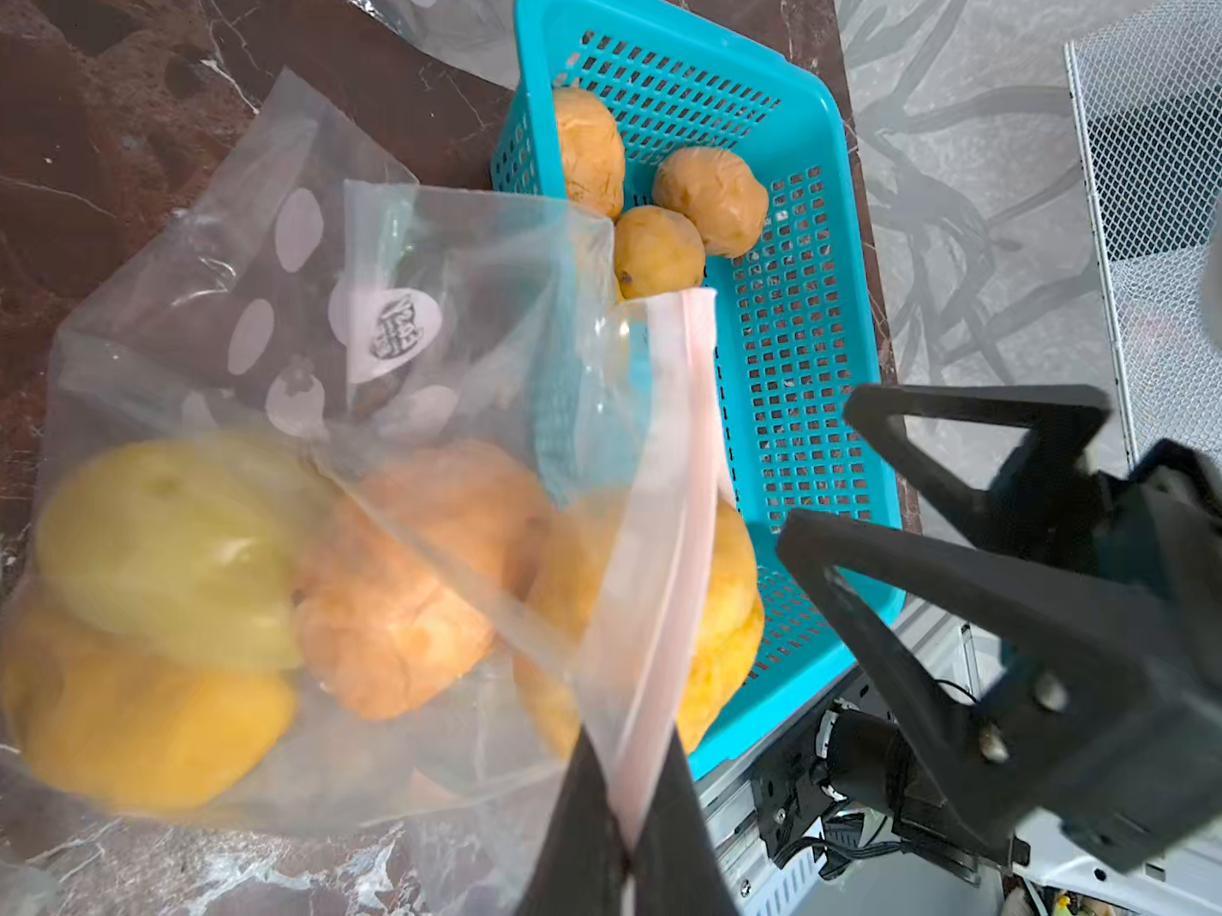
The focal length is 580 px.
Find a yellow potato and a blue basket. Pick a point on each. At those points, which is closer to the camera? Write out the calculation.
Yellow potato: pixel (710, 189), depth: about 38.7 cm
Blue basket: pixel (687, 82), depth: about 34.5 cm
Compare the depths: 34.5 < 38.7
Answer: blue basket
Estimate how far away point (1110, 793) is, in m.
0.12
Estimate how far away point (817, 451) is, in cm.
42.9
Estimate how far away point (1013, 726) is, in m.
0.13
